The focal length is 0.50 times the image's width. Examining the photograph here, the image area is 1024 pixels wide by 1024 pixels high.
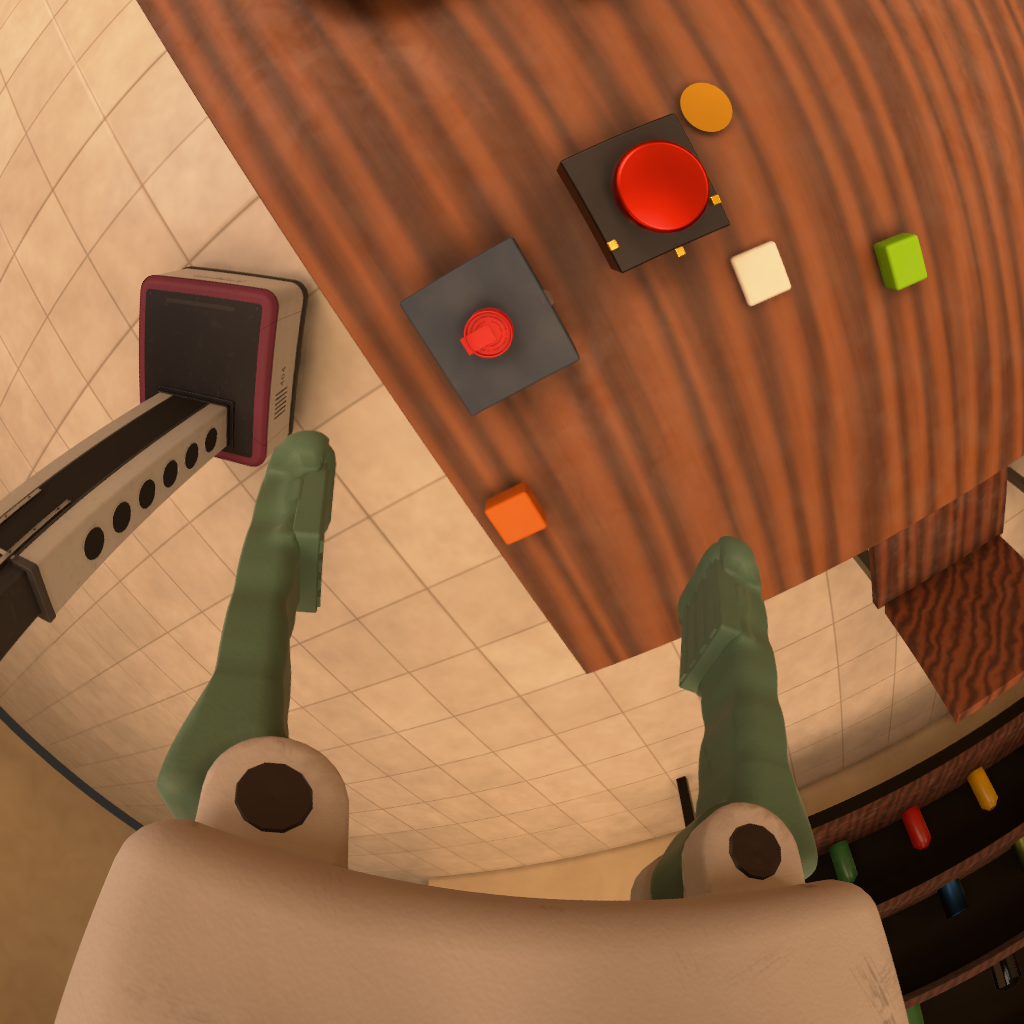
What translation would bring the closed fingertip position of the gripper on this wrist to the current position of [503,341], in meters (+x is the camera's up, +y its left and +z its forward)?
(0.130, 0.009, 0.224)

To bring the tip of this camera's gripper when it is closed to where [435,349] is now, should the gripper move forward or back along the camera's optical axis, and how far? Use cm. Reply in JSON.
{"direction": "forward", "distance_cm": 24.3}

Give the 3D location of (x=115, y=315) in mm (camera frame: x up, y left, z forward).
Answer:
(584, 1178, 1106)

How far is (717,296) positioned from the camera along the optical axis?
0.409 m

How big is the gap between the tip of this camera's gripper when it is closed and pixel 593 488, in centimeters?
38.9

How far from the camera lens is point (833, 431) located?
469 millimetres

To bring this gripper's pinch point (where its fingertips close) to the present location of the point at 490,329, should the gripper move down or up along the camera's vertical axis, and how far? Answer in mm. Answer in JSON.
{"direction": "up", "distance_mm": 137}

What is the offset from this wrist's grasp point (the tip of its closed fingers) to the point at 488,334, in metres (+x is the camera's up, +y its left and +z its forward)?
(0.134, 0.020, 0.219)

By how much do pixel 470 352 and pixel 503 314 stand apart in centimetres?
3.8

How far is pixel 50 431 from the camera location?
1.294 meters

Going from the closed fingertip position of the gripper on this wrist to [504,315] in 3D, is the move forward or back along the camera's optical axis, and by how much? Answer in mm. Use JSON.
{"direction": "forward", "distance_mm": 221}

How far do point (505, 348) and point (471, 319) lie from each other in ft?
0.108

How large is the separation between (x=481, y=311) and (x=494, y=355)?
0.113ft

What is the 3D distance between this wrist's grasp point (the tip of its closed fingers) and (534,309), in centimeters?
27.5

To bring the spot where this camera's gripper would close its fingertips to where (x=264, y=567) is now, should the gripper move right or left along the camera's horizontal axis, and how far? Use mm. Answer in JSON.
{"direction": "left", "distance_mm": 47}

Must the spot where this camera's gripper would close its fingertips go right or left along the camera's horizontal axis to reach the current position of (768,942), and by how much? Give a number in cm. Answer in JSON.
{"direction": "right", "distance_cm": 2.3}

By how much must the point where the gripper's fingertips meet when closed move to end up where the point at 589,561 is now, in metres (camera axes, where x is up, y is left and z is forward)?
(-0.051, -0.084, 0.426)

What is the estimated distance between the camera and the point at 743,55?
0.286m

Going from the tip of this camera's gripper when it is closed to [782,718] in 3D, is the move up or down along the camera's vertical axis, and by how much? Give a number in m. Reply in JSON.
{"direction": "down", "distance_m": 0.035}

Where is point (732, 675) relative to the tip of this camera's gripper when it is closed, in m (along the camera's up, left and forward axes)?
(-0.030, -0.044, -0.040)
